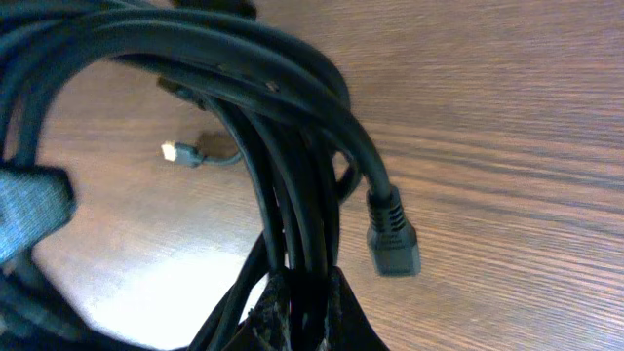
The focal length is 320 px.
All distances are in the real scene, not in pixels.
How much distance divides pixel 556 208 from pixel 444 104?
72mm

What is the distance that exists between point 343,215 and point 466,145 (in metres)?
0.08

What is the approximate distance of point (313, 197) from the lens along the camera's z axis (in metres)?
0.08

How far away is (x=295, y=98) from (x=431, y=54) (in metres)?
0.13

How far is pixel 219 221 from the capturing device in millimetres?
228

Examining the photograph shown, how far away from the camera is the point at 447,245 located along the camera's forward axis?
0.16m

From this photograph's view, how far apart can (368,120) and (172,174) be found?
16.3 cm

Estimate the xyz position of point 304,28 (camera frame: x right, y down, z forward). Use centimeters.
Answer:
(-0.3, -9.8, 21.3)

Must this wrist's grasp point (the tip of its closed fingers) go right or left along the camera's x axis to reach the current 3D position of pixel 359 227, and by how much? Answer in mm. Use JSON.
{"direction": "right", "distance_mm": 29}

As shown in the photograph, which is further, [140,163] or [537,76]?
[140,163]

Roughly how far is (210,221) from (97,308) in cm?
14.9

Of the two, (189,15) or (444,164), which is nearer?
(189,15)

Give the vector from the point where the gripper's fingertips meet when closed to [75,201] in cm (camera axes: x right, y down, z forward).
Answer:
(-7.5, -2.6, 0.6)

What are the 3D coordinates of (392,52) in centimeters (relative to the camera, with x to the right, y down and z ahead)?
(4.9, -7.2, 18.5)

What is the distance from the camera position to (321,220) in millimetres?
85

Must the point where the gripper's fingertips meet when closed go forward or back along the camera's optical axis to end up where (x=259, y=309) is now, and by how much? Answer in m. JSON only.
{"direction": "back", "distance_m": 0.026}

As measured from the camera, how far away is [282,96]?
75mm

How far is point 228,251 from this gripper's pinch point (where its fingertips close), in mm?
141

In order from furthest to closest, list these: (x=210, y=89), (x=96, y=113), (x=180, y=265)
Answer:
(x=96, y=113), (x=180, y=265), (x=210, y=89)

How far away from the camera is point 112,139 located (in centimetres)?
29.3

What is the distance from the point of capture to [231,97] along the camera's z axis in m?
0.07

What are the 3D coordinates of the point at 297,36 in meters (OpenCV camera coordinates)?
(-0.008, -0.094, 0.215)

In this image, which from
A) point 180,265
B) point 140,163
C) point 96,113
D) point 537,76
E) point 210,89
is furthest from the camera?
point 96,113

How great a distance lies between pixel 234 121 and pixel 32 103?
0.05 meters

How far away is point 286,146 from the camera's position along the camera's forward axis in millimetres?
80

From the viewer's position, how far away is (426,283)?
164 mm
